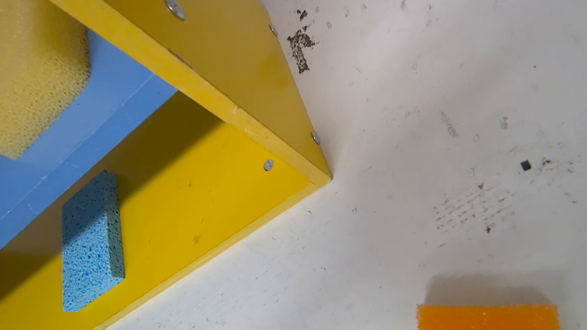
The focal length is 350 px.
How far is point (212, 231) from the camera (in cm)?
29.4
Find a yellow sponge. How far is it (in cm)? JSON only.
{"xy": [23, 73], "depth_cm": 15.5}
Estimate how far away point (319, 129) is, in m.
0.283
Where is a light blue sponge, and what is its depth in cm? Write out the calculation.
Pixel: (91, 214)
Edge pixels: (91, 180), (94, 299)
Apparent size = sqrt((94 - 91)^2 + (299 - 180)^2) = 119 px
True size: about 12.1 cm
Distance from the camera = focal length * true size / apparent size = 350 * 12.1 / 119 = 35.6 cm
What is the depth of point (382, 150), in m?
0.252
